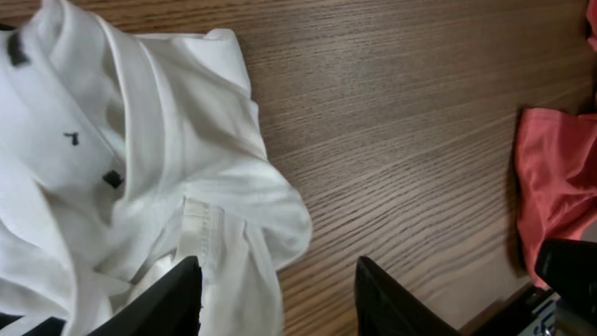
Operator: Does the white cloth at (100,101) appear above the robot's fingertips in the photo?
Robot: Yes.
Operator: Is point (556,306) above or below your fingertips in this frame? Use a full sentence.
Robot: In the frame, point (556,306) is below the fingertips.
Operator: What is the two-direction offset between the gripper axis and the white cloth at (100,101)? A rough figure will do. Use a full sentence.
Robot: In gripper coordinates, pointing the fingers straight at the white cloth at (100,101) calls for a shift of 7 centimetres left and 4 centimetres up.
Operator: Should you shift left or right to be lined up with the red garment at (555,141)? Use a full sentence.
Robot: To center on the red garment at (555,141), the arm must translate right.
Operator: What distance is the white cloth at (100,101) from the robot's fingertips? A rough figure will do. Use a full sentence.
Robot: The white cloth at (100,101) is located 9 centimetres from the end effector's fingertips.
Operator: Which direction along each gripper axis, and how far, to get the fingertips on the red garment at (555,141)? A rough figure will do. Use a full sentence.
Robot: In the gripper's frame, the offset from the fingertips to the red garment at (555,141) is 30 centimetres right, 6 centimetres down and 25 centimetres forward.
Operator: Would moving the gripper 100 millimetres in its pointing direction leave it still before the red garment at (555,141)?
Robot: Yes.
